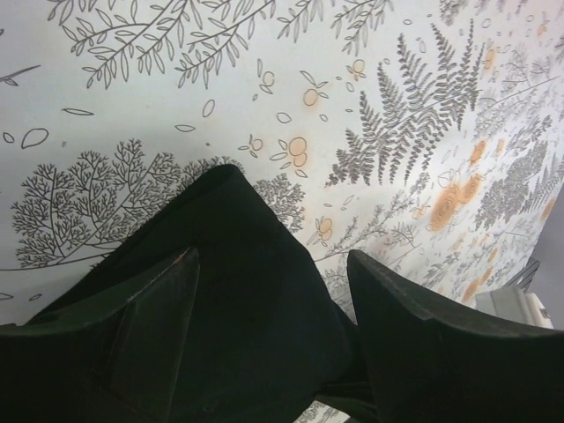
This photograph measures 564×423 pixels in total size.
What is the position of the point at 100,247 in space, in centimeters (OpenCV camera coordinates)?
(-6.7, 1.2, 13.2)

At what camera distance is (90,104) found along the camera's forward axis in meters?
0.111

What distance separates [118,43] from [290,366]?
0.670 feet

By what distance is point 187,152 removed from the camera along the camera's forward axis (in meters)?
0.138

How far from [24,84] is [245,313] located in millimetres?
137

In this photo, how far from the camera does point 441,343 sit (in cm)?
6.6

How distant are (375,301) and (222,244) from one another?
7.8cm

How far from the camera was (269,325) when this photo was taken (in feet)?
0.651

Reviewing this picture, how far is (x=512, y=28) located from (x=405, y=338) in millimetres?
277

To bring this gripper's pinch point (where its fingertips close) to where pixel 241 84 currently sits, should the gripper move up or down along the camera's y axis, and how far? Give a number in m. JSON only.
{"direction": "up", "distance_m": 0.071}

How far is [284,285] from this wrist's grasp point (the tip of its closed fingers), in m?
0.049

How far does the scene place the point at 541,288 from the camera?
0.662m

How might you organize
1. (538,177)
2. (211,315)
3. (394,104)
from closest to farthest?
1. (211,315)
2. (394,104)
3. (538,177)

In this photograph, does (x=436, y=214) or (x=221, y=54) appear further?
(x=436, y=214)

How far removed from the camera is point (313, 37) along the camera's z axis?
152 millimetres

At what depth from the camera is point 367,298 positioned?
11.9 cm

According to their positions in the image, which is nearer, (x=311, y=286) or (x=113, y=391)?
(x=113, y=391)

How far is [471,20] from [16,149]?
0.255 meters

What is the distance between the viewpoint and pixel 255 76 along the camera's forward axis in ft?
0.467

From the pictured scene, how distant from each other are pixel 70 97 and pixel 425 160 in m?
0.227

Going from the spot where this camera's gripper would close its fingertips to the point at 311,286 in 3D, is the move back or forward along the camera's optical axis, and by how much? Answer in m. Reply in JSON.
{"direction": "forward", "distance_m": 0.057}

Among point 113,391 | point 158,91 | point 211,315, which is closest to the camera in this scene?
point 113,391

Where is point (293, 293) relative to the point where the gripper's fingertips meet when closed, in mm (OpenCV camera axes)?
(12, 28, 50)

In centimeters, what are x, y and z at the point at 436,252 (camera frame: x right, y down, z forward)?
(15.8, 3.7, 33.6)

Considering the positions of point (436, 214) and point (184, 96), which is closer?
point (184, 96)

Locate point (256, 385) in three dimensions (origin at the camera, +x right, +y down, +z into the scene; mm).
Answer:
(-12, 106, 214)

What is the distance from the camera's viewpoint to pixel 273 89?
0.493 feet
